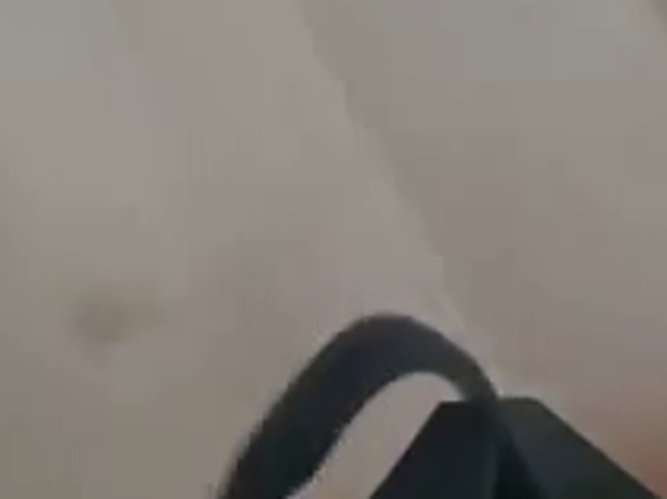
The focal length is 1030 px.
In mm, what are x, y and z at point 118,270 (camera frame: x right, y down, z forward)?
(-57, 6, 278)

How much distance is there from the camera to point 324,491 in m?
0.280

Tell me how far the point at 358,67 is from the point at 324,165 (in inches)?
1.14

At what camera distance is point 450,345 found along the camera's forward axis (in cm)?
28.6

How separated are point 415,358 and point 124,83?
0.357ft

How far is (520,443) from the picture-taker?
9.2cm

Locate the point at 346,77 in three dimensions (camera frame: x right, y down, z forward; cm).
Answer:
(0.4, -4.7, 28.7)

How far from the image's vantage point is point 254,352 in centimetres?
28.1

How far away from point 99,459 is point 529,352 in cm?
12.1

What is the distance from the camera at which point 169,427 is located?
0.910 ft

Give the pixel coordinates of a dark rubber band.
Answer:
[301,446]

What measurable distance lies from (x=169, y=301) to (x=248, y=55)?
71 mm

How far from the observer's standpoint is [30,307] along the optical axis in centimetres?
27.6

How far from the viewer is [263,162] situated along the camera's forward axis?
28.4 centimetres

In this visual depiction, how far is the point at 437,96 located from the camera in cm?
29.0
